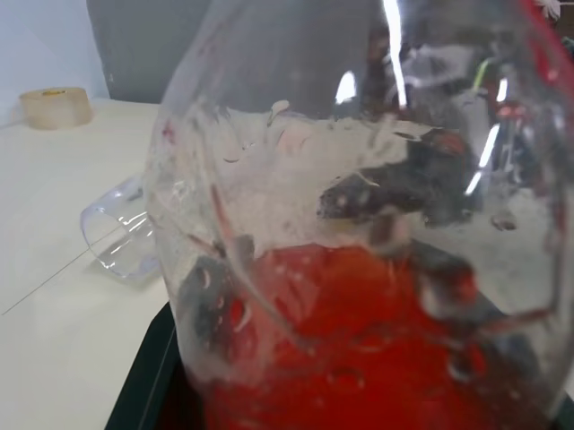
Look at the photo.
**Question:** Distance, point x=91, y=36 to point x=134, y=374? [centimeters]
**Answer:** 99.4 cm

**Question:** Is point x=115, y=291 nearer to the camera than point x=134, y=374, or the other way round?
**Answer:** point x=134, y=374

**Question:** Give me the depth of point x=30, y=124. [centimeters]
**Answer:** 60.6 cm

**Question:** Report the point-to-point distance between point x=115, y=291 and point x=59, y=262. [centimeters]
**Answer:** 6.8 cm

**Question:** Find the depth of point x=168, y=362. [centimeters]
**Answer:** 6.6 cm

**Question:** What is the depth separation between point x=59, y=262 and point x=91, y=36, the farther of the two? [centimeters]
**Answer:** 54.0 cm

